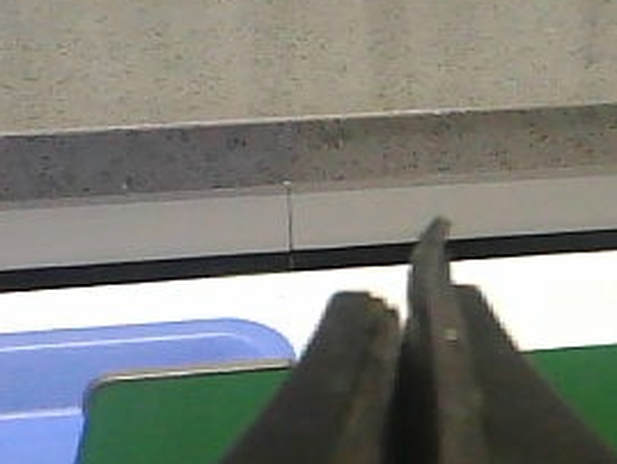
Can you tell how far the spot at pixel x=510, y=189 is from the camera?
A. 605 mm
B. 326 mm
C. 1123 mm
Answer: A
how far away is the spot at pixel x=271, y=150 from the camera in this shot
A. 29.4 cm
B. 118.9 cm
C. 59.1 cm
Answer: C
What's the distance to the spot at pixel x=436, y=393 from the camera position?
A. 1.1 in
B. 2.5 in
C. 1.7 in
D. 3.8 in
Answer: D
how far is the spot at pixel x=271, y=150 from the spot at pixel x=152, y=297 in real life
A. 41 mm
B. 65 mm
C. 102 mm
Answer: C
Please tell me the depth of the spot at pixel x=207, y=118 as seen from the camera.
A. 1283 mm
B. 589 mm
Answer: B
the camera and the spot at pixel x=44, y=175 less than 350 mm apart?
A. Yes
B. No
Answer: B
